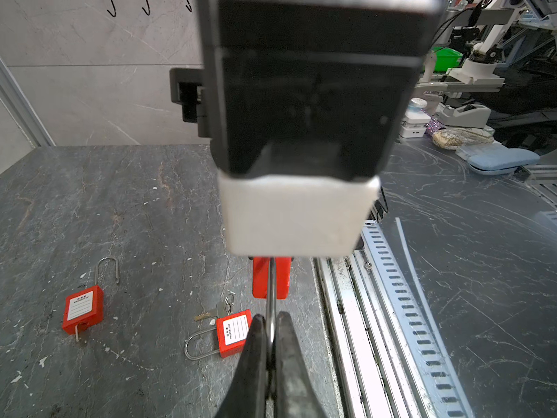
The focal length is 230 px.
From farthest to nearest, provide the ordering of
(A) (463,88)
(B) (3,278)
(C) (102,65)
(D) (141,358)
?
(A) (463,88) → (C) (102,65) → (B) (3,278) → (D) (141,358)

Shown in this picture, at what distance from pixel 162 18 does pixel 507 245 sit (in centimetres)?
83.2

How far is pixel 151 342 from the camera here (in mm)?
303

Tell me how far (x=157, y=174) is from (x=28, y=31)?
1.414 feet

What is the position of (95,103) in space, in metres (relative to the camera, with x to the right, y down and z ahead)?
(-0.511, -0.276, 0.625)

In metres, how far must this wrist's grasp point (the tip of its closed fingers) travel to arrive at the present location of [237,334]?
0.225

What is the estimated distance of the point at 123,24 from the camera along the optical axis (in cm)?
52.2

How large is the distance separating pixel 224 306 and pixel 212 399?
0.097m

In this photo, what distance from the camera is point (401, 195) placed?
1.681 feet

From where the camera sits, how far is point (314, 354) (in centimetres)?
30.2

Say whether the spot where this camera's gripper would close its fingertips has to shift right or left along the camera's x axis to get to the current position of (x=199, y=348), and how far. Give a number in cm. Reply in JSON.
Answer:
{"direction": "left", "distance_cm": 9.7}

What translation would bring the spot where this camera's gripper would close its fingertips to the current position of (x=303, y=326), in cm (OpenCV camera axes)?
(3.7, 10.0, 22.7)

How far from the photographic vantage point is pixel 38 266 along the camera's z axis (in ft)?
1.222

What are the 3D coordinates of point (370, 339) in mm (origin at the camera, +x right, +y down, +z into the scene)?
(122, 161, 322)

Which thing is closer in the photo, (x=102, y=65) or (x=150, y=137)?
(x=102, y=65)

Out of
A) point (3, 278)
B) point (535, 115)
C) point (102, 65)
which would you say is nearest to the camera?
point (3, 278)

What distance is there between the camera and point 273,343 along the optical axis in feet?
0.257

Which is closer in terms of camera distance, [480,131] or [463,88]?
[480,131]

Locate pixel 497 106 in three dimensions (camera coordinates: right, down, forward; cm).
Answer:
(101.8, -44.8, 109.8)

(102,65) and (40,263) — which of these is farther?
(102,65)

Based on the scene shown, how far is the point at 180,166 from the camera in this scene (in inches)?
22.67

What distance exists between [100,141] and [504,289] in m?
0.993

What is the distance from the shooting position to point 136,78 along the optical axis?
0.595 m

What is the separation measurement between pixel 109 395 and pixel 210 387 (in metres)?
0.112

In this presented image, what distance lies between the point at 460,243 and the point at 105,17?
0.867 m

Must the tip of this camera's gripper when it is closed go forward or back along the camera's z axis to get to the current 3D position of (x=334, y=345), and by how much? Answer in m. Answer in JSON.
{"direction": "forward", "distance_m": 0.218}

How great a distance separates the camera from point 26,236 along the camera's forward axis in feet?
1.354
